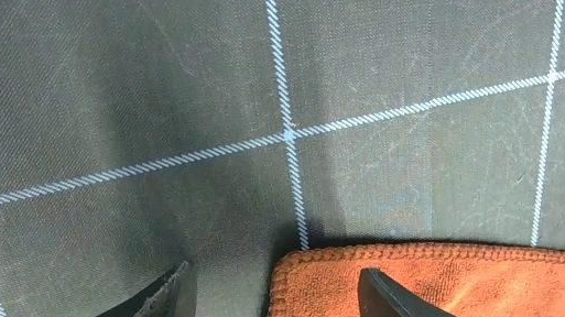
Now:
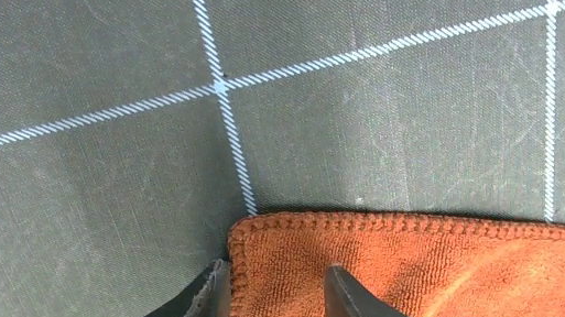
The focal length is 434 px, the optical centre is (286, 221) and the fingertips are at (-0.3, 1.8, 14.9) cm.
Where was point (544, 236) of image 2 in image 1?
[526, 257]
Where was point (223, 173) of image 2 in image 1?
[282, 211]
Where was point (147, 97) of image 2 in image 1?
[223, 143]
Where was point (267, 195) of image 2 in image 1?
[318, 230]
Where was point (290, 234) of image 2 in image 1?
[329, 264]
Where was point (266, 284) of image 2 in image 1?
[304, 308]
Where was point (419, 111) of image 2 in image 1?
[446, 158]
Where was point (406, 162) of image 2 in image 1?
[433, 200]
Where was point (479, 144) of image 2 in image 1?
[489, 185]
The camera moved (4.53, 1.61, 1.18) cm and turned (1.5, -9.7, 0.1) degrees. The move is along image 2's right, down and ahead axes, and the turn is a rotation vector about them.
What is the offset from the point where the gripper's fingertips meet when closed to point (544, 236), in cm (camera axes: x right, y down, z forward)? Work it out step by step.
Same point in image 1: (526, 257)
Lens distortion: small
Corrected for the turn = (526, 257) rotated by (-1.5, 9.7, -0.1) degrees = (634, 273)
Disparity in x = 634 - 544 = 90 px
Pixels from centre = 634 - 286 = 348 px
Depth = (focal length * move right - pixels from centre * move ahead) / disparity = (434 * 4.53 - 348 * 1.18) / 90 = (1966.02 - 410.64) / 90 = 1555.38 / 90 = 17.3 cm
Right of the camera = (x - centre x) * depth / focal length = (544 - 286) * 17.3 / 434 = 10.3 cm
Down from the camera = (y - centre y) * depth / focal length = (236 - 221) * 17.3 / 434 = 0.6 cm
Offset = (right, down, depth) - fingertips = (10.3, 0.6, 17.3) - (-0.3, 1.8, 14.9) = (10.6, -1.2, 2.4) cm
Between the fingers? no
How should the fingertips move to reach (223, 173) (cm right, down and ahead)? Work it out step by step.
Same point in image 1: (282, 211)
Lens distortion: small
Corrected for the turn = (282, 211) rotated by (-1.5, 9.7, -0.1) degrees = (356, 222)
Disparity in x = 356 - 223 = 133 px
Pixels from centre = 356 - 286 = 70 px
Depth = (focal length * move right - pixels from centre * move ahead) / disparity = (434 * 4.53 - 70 * 1.18) / 133 = (1966.02 - 82.6) / 133 = 1883.42 / 133 = 14.2 cm
Right of the camera = (x - centre x) * depth / focal length = (223 - 286) * 14.2 / 434 = -2.1 cm
Down from the camera = (y - centre y) * depth / focal length = (173 - 221) * 14.2 / 434 = -1.6 cm
Offset = (right, down, depth) - fingertips = (-2.1, -1.6, 14.2) - (-0.3, 1.8, 14.9) = (-1.8, -3.4, -0.7) cm
Between the fingers? no
